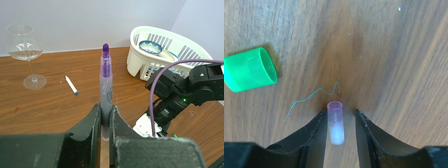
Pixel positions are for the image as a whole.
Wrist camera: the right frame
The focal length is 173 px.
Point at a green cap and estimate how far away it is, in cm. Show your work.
Pixel: (247, 69)
Opposite edges: (241, 52), (252, 88)
Size in pixels = sqrt((252 - 241)^2 + (88 - 52)^2) = 38 px
Real size: about 2.6 cm
Depth = focal length * real size / size in pixels = 173 * 2.6 / 38 = 11.8 cm
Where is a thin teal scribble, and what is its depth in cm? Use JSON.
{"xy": [310, 96], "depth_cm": 14.2}
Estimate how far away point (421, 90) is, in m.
0.148
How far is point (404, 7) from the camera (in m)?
0.115
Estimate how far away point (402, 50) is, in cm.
13.0
